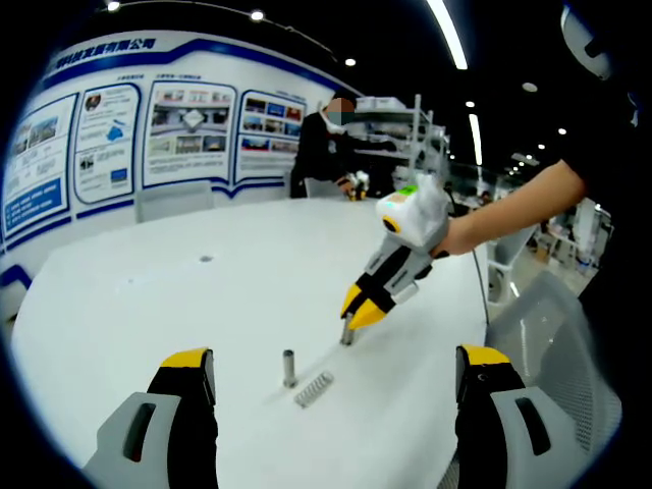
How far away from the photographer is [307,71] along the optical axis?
219.7 centimetres

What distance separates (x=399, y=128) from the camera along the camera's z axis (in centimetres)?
268.9

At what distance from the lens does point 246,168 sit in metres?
2.182

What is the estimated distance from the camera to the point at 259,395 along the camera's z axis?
0.631 feet

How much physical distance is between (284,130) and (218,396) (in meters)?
2.787

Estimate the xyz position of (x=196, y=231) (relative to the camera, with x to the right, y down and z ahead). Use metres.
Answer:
(-0.475, -0.063, 0.651)

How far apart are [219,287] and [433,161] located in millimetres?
3479

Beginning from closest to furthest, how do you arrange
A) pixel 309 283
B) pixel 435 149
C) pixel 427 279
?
pixel 309 283 < pixel 427 279 < pixel 435 149

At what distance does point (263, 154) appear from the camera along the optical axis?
228.2 centimetres

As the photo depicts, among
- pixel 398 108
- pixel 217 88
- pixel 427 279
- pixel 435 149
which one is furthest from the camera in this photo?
pixel 435 149

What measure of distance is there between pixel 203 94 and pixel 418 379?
250.0cm

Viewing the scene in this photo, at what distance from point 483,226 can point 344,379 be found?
0.862 ft

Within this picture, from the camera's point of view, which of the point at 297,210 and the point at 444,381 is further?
the point at 297,210

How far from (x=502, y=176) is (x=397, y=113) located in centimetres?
335.7

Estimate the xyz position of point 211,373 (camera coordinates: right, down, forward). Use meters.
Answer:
(-0.062, 0.064, 0.086)

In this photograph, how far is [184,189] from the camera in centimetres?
86.1

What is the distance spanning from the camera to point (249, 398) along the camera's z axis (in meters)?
0.186

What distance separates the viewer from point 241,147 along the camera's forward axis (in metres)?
2.037

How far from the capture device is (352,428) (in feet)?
0.547

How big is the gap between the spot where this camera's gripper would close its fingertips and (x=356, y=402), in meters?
0.144

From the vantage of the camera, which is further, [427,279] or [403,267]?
[427,279]

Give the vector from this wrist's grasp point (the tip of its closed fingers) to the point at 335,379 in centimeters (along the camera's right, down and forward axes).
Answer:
(0.2, 10.0, 11.4)

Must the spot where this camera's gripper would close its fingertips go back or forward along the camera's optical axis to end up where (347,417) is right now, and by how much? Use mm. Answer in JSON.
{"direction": "forward", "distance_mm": 65}

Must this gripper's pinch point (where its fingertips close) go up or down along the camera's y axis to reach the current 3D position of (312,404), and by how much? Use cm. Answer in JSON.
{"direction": "down", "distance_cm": 11.2}

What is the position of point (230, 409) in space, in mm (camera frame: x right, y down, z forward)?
(-108, 171, 167)
